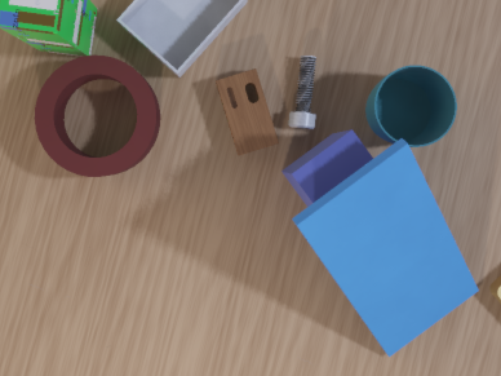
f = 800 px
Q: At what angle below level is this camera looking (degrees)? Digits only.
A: 87
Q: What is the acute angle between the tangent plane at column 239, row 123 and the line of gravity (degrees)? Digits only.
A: 90
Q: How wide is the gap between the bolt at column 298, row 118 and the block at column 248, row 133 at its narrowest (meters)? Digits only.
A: 0.014
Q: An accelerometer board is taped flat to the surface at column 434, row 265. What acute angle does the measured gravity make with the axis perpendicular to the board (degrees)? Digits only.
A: 42
